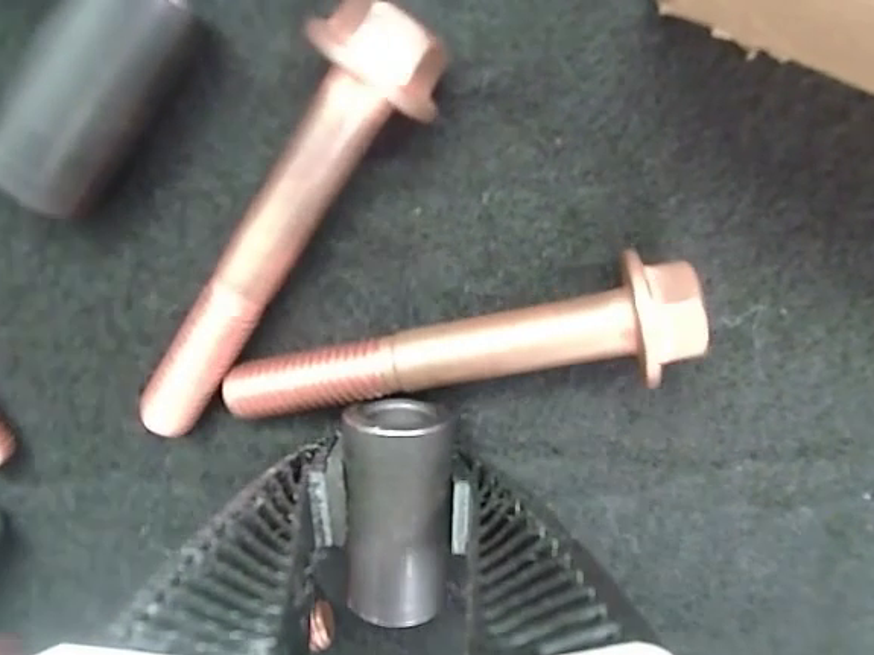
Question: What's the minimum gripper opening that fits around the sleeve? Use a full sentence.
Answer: The real-world width of the sleeve is close to 0.016 m.

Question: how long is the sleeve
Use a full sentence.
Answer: The real-world length of the sleeve comes to approximately 0.038 m.

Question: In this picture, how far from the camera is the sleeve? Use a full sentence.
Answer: The estimated depth of the sleeve from the camera is 0.112 m.

